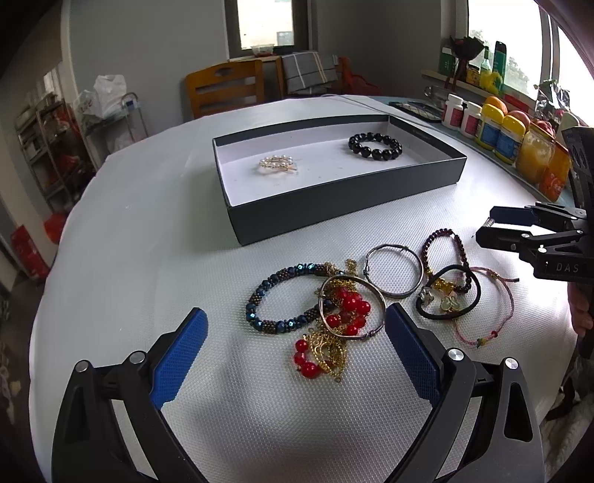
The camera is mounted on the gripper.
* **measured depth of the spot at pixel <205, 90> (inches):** 37.6
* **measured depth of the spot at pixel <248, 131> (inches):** 10.8
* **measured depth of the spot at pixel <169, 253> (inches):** 7.4
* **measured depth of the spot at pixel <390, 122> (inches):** 13.1
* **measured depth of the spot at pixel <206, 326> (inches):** 4.3
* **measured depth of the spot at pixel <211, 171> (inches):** 11.2
